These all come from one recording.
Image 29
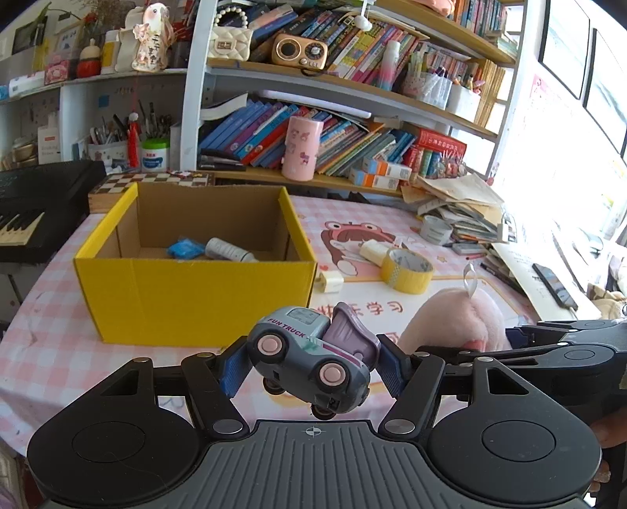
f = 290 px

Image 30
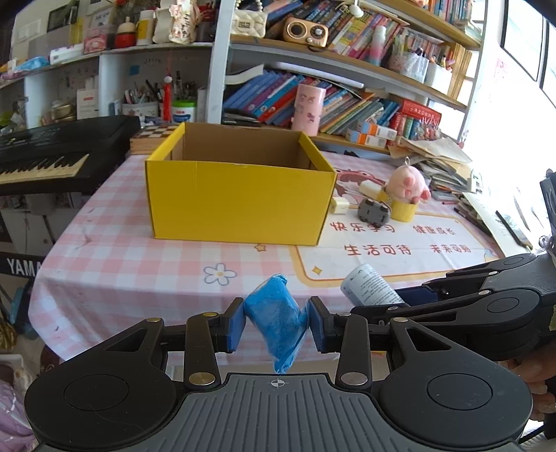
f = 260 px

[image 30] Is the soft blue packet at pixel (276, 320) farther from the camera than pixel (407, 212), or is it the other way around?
pixel (407, 212)
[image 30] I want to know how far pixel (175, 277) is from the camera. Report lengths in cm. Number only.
28.6
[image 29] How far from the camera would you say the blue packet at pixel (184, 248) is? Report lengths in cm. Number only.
41.2
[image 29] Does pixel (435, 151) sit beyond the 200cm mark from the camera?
no
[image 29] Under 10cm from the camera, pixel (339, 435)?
yes
